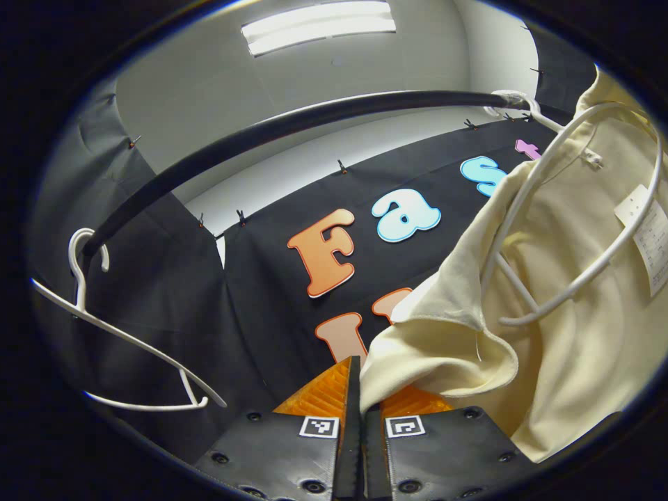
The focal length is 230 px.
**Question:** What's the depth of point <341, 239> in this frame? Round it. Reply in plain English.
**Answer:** The z-distance from the camera to point <341, 239> is 77 cm.

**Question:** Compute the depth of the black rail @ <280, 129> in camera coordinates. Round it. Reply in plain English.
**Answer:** The depth of the black rail @ <280, 129> is 12 cm.

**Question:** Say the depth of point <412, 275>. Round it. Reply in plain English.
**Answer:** The depth of point <412, 275> is 61 cm.

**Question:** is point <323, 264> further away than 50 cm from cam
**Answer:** Yep

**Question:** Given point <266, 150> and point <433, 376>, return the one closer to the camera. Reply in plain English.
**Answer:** Between point <433, 376> and point <266, 150>, the nearer to the camera turns out to be point <433, 376>.

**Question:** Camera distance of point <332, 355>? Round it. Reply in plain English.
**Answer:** From where the picture was taken, point <332, 355> is about 59 cm away.

